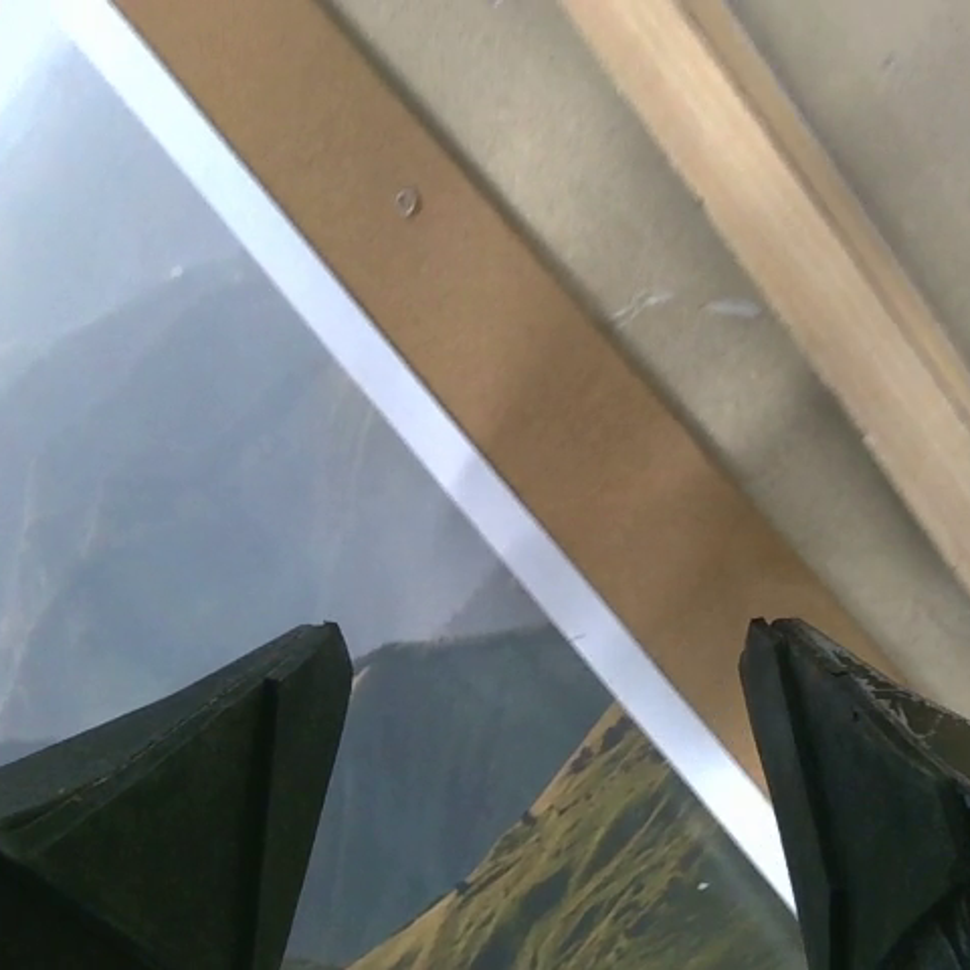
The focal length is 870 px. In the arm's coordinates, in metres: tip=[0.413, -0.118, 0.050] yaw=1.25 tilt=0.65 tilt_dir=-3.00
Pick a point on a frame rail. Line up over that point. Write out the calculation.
Frame rail: pixel (878, 344)
Where the gripper would land: (611, 574)
Error right in the image ≈ 0.049 m
Error up in the image ≈ 0.050 m
Image right, in the arm's axes = (cos(yaw), sin(yaw)) = (cos(1.25), sin(1.25)) = (0.315, 0.949)
Image up, in the arm's axes = (-sin(yaw), cos(yaw)) = (-0.949, 0.315)
Move = error right × image right + error up × image up = 0.049 × (0.315, 0.949) + 0.050 × (-0.949, 0.315) = (-0.032, 0.062) m
Target = tip + move = (0.413, -0.118) + (-0.032, 0.062) = (0.381, -0.056) m
Distance to move = √((-0.032)² + 0.062²) = 0.070 m
Lined up before the move (within 0.02 m)? 0.070 ≥ 0.02, so no
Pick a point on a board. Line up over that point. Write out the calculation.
Board: pixel (534, 366)
Where the gripper would land: (611, 574)
Error right in the image ≈ -0.015 m
Error up in the image ≈ 0.042 m
Image right, in the arm's axes = (cos(yaw), sin(yaw)) = (cos(1.25), sin(1.25)) = (0.315, 0.949)
Image up, in the arm's axes = (-sin(yaw), cos(yaw)) = (-0.949, 0.315)
Move = error right × image right + error up × image up = -0.015 × (0.315, 0.949) + 0.042 × (-0.949, 0.315) = (-0.045, -0.001) m
Target = tip + move = (0.413, -0.118) + (-0.045, -0.001) = (0.368, -0.119) m
Distance to move = √((-0.045)² + (-0.001)²) = 0.045 m
Lined up before the move (within 0.02 m)? 0.045 ≥ 0.02, so no
